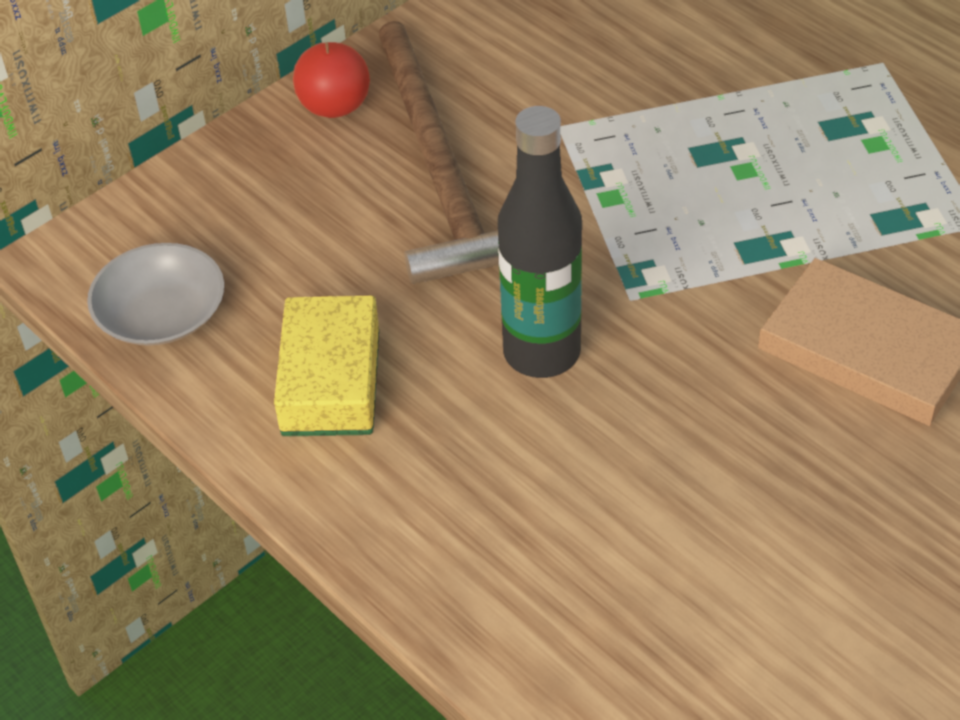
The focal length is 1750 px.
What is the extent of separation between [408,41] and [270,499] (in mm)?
491

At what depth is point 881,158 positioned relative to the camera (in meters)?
1.46

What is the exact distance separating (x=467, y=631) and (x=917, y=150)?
1.945 ft

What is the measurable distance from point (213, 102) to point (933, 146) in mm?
723

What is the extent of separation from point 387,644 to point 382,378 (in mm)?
233

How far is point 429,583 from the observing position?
1.20m

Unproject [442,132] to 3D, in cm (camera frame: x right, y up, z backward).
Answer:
(-3.1, 19.1, -146.7)

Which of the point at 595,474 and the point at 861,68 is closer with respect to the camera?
the point at 595,474

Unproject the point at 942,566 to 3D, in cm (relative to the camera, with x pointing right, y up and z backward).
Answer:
(31.7, -14.1, -119.6)

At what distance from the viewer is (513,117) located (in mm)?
1510

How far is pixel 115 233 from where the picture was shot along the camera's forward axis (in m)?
1.44

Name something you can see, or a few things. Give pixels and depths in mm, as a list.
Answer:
- box [867,340]: 1300 mm
- bottle [540,254]: 1217 mm

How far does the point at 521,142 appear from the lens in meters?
1.16

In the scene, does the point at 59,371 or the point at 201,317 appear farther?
the point at 59,371

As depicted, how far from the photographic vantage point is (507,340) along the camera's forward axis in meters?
1.31

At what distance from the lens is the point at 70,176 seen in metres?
1.69

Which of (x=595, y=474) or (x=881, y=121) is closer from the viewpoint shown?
(x=595, y=474)

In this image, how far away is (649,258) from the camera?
4.576 ft
